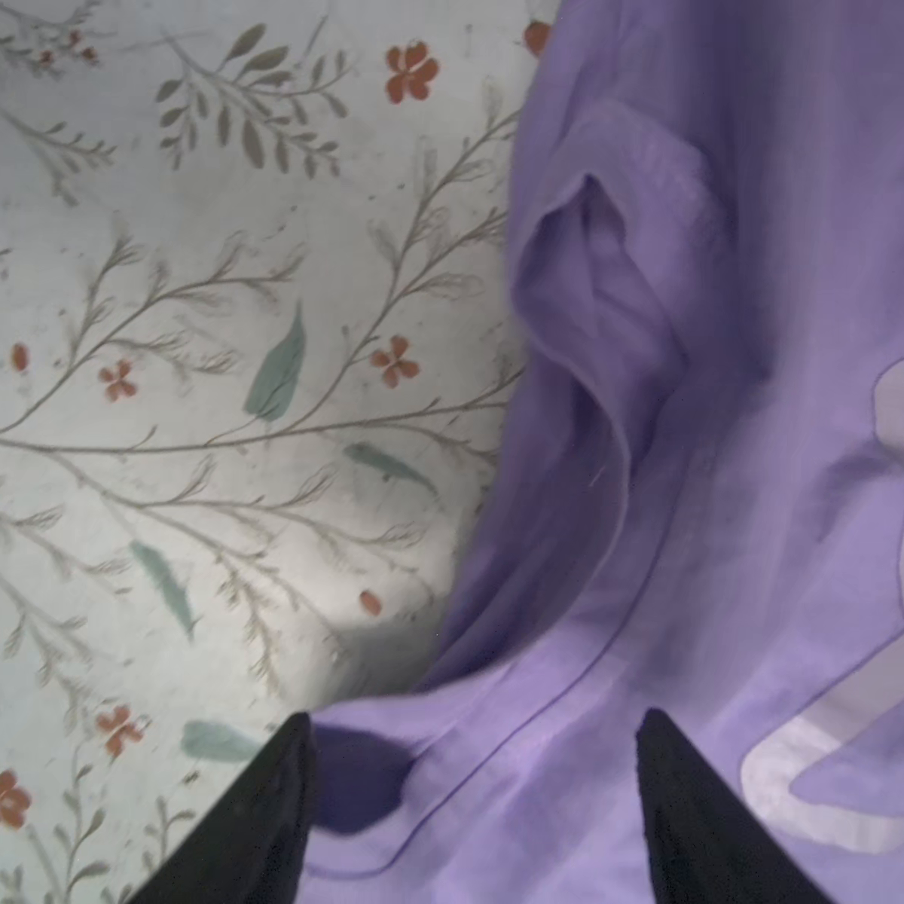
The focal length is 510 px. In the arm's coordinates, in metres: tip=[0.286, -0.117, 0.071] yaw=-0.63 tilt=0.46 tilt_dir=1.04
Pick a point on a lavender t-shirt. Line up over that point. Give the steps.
Lavender t-shirt: pixel (837, 529)
Spot straight below the gripper: (476, 655)
Error right in the picture ≈ 0.094 m
Error up in the picture ≈ 0.032 m
Picture right, in the arm's axes = (cos(yaw), sin(yaw)) = (cos(-0.63), sin(-0.63)) = (0.808, -0.589)
Picture up, in the arm's axes = (-sin(yaw), cos(yaw)) = (0.589, 0.808)
Move = error right × picture right + error up × picture up = 0.094 × (0.808, -0.589) + 0.032 × (0.589, 0.808) = (0.095, -0.030) m
New position = tip + move = (0.286, -0.117) + (0.095, -0.030) = (0.381, -0.147) m
Length of the move = √(0.095² + (-0.030)²) = 0.100 m
Lined up to begin with (within 0.02 m)? 0.100 ≥ 0.02, so no
